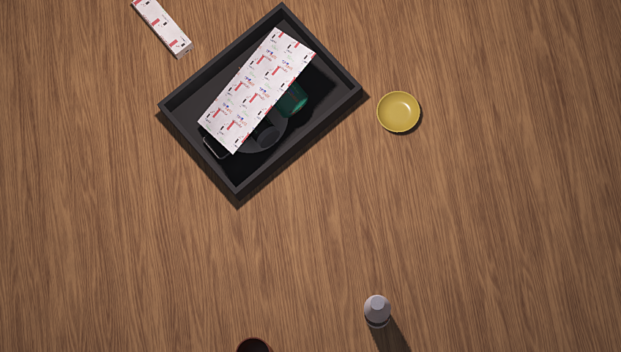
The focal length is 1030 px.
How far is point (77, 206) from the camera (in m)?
2.518
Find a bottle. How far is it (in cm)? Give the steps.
Pixel: (377, 311)
Opposite edges: (364, 311), (390, 311)
Span in pixels = 390 - 364 = 26 px
Real span ≈ 5.8 cm
Distance from the camera = focal length × real span / span in pixels = 1030 × 5.8 / 26 = 229.8 cm
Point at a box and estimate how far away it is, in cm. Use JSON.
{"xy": [164, 26], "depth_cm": 258.1}
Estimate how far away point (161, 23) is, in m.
2.584
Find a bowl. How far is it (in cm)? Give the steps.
Pixel: (398, 111)
Opposite edges: (376, 111), (419, 111)
Span in pixels = 419 - 376 = 43 px
Real span ≈ 10.4 cm
Distance from the camera = focal length × real span / span in pixels = 1030 × 10.4 / 43 = 249.1 cm
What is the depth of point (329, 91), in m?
2.549
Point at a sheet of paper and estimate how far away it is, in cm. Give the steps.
Pixel: (255, 89)
Opposite edges: (215, 137), (295, 40)
Span in pixels = √((295 - 215)² + (137 - 40)²) = 126 px
Real span ≈ 29.6 cm
Distance from the camera = focal length × real span / span in pixels = 1030 × 29.6 / 126 = 242.0 cm
